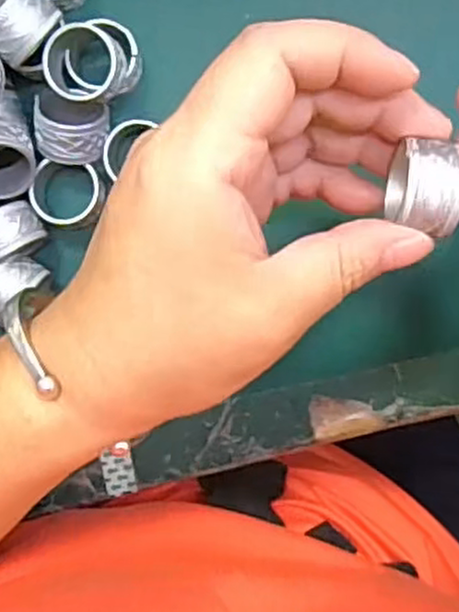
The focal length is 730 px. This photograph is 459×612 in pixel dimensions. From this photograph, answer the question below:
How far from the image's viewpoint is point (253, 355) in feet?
0.62

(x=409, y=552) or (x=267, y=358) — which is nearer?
(x=267, y=358)

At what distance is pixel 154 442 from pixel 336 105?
0.16m

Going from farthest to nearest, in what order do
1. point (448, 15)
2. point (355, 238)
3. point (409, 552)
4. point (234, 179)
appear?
point (409, 552), point (448, 15), point (355, 238), point (234, 179)

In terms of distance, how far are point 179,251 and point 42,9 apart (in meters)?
0.13

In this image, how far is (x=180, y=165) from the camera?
0.17 meters

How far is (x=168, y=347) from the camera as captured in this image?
7.18 inches

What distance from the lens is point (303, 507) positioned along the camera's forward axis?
31.9cm

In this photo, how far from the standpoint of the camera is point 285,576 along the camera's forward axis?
0.25 metres

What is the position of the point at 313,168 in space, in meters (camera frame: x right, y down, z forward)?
(0.027, -0.044, 0.228)

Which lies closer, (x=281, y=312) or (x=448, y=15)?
(x=281, y=312)

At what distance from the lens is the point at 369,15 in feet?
0.94

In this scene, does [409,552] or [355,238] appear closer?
[355,238]

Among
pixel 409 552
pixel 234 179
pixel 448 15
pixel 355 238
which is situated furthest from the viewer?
pixel 409 552

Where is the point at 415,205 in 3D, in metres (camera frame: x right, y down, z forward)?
(0.051, -0.028, 0.199)

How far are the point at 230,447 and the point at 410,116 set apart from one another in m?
0.16

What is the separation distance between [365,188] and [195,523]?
0.462 feet

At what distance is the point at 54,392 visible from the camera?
0.636 feet

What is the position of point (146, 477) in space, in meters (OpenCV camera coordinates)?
(-0.034, 0.071, 0.304)

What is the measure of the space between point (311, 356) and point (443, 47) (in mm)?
136

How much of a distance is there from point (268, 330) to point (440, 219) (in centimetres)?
5.9

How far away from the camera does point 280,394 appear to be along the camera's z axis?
0.30 metres

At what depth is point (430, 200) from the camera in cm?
19.8
